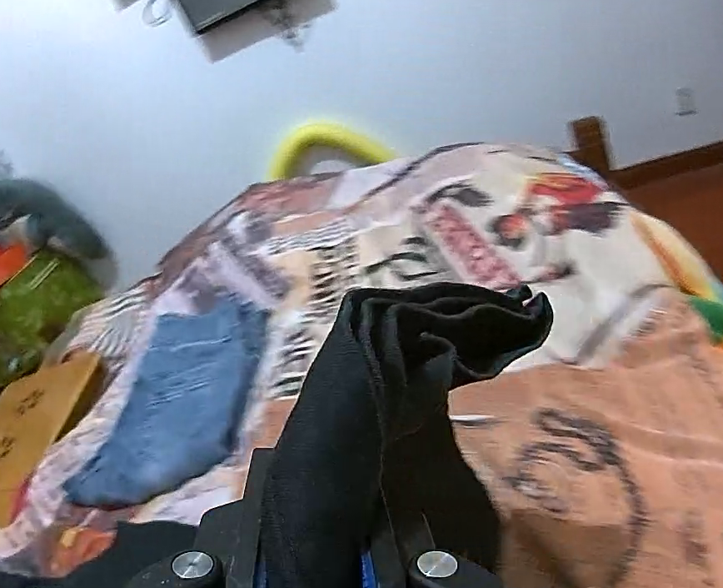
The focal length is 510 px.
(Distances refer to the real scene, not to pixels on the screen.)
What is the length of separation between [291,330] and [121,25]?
4.553 feet

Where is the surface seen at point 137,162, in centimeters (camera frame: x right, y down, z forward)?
(-76.0, -47.0, 162.0)

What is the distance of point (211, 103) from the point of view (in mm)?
1524

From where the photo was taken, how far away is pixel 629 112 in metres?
1.49

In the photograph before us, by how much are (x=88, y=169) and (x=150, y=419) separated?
1.40 meters

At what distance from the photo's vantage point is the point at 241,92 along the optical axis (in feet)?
4.94

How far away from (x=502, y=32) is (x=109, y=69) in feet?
4.11

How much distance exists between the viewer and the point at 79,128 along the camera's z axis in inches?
60.78

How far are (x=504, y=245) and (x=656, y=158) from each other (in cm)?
141.5

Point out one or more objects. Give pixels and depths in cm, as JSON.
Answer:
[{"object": "black pants", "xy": [371, 423], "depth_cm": 9.4}]

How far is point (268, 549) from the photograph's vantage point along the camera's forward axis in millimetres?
78

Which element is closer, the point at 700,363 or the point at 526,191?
the point at 700,363

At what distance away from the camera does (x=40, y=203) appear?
5.044ft

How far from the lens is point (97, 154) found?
160.0 cm

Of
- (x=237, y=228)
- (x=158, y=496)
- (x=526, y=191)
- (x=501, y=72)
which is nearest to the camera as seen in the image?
(x=158, y=496)

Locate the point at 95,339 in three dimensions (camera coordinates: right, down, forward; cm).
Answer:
(-61.2, 9.8, 107.4)

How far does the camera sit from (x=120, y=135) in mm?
1567

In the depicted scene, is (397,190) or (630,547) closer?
(630,547)
